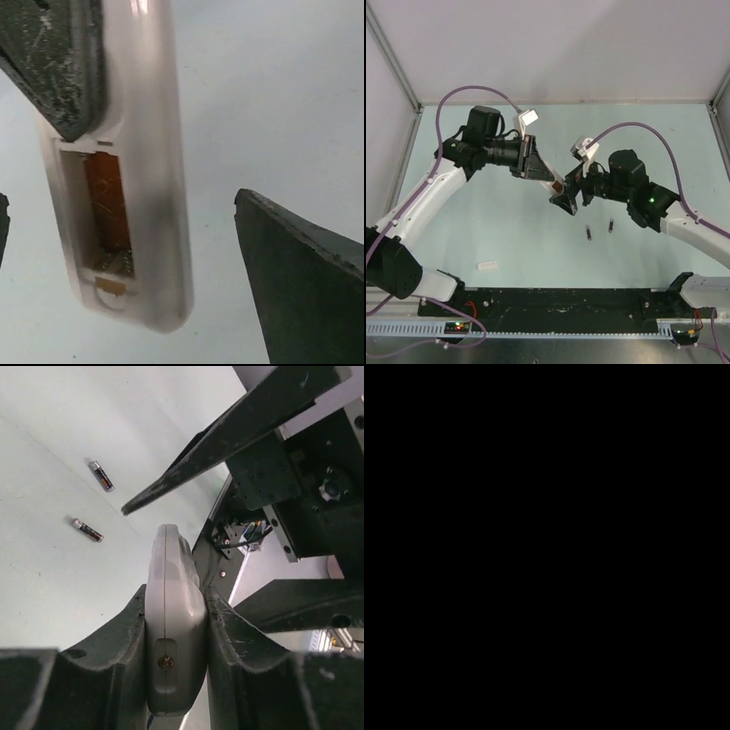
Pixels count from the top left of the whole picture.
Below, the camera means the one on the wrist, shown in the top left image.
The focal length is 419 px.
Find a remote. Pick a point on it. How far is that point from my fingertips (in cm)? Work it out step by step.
Where the fingertips would meet: at (120, 199), depth ≈ 14.9 cm
Remote: at (139, 112), depth ≈ 11.0 cm
Forward = object depth − fingertip depth = 11.0 − 14.9 = -3.9 cm
Right of the fingertips ≈ 0.5 cm
Down from the fingertips ≈ -2.7 cm
Straight-line distance = √(forward² + right² + down²) = √((-3.9)² + 0.5² + (-2.7)²) = 4.8 cm
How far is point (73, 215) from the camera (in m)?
0.138
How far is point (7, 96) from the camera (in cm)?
45.4
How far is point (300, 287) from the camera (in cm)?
9.5
